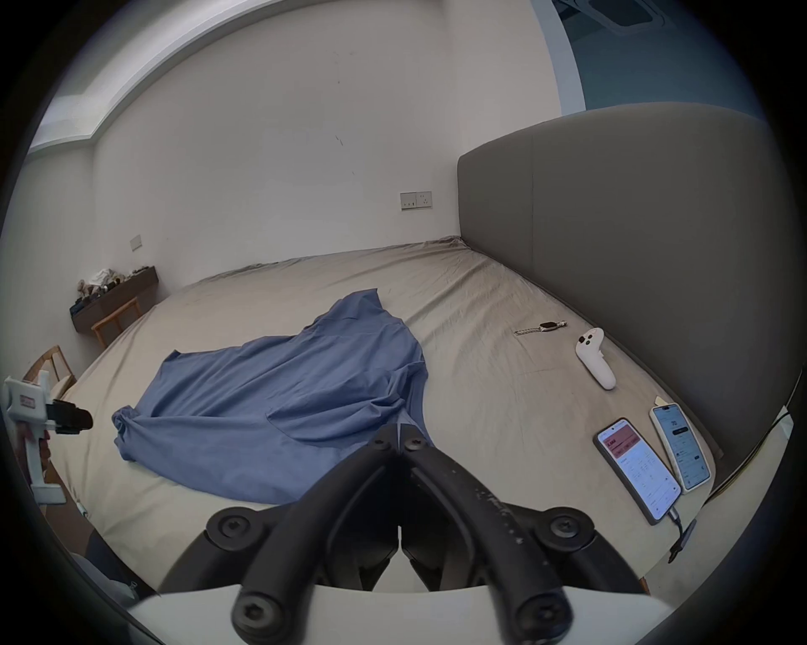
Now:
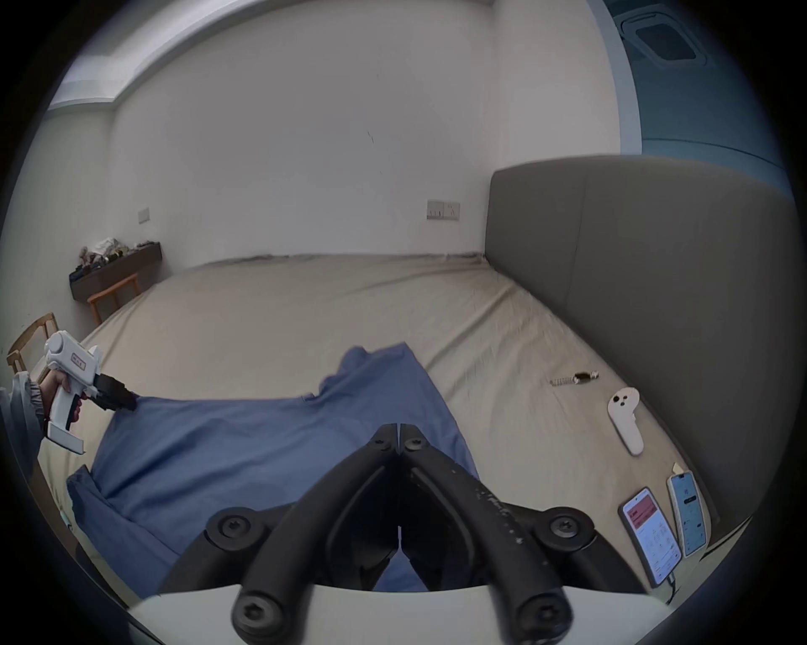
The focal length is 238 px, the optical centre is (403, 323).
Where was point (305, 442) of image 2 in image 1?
[295, 397]
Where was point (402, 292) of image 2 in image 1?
[380, 277]
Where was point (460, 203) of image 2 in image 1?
[431, 191]
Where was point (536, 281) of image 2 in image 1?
[505, 251]
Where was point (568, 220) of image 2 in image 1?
[523, 189]
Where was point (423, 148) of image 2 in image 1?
[390, 145]
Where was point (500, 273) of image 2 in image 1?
[475, 252]
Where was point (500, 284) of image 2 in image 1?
[474, 260]
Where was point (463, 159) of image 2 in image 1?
[429, 150]
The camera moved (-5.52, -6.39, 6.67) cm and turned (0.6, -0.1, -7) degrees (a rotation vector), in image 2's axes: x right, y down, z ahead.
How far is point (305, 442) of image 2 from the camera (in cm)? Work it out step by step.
Match in image 1: (295, 397)
Lens distortion: too large to triangulate
Depth ≈ 29.0 cm
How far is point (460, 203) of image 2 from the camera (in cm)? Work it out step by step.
Match in image 1: (431, 191)
Lens distortion: too large to triangulate
Depth ≈ 116.7 cm
